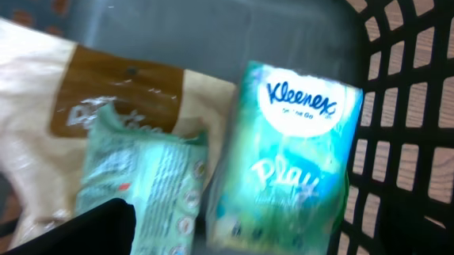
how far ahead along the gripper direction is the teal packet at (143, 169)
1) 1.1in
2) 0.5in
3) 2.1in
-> 3)
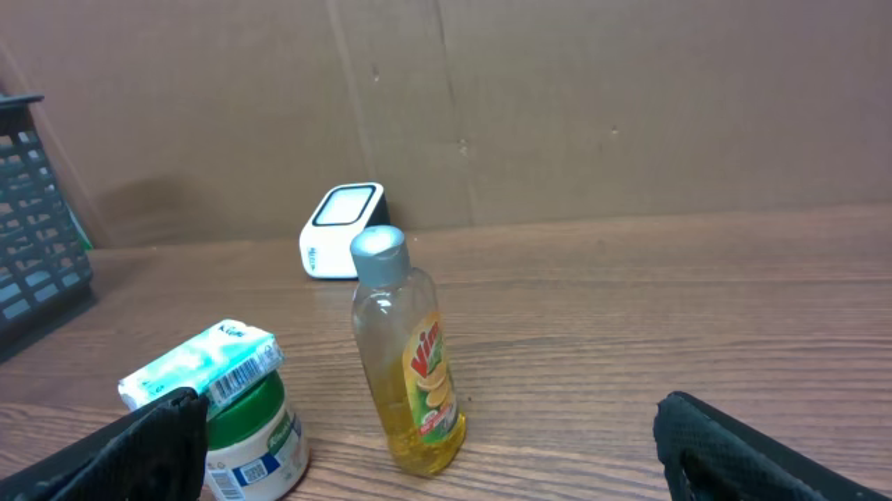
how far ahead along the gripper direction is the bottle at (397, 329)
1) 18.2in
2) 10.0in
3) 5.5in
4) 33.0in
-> 3)
